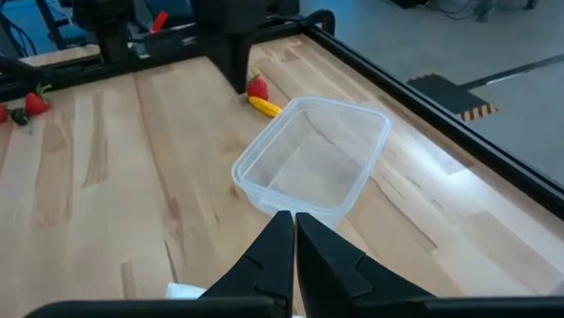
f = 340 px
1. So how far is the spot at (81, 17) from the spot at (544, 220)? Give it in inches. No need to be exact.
27 in
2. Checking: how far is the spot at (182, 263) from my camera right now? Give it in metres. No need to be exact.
0.31 m
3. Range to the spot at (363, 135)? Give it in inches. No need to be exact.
17 in
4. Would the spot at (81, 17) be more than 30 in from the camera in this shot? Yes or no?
No
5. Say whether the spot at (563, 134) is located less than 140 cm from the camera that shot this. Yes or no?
No
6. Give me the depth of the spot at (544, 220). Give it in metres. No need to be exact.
0.34 m
